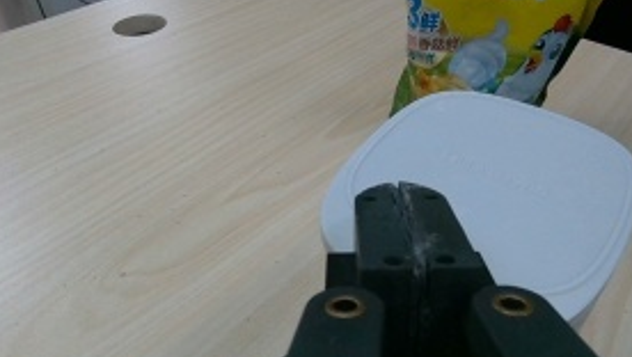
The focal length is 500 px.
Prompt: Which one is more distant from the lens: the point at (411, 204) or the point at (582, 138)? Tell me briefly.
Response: I think the point at (582, 138).

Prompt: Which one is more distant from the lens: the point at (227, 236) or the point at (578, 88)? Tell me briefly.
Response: I think the point at (578, 88).

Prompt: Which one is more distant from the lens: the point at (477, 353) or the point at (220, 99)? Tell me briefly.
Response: I think the point at (220, 99).

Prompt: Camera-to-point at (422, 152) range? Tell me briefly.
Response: It's about 15.9 cm away.

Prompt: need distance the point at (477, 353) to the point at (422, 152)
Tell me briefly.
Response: roughly 9.7 cm

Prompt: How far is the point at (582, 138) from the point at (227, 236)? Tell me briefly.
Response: Estimated: 19.2 cm.

